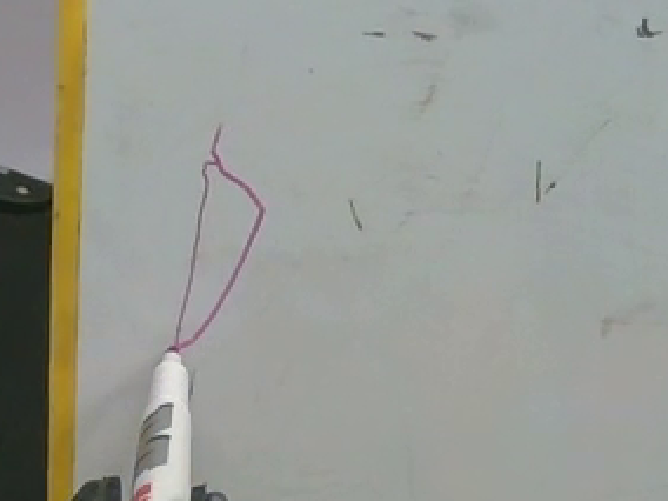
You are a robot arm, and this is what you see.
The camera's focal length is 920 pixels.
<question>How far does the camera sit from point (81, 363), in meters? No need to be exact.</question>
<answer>0.20 m</answer>
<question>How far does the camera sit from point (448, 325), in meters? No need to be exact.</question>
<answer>0.23 m</answer>
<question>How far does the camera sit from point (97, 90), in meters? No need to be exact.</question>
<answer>0.19 m</answer>
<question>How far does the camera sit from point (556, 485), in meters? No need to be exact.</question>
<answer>0.25 m</answer>
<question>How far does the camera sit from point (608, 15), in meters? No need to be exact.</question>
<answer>0.22 m</answer>
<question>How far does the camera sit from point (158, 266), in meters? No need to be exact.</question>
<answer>0.20 m</answer>
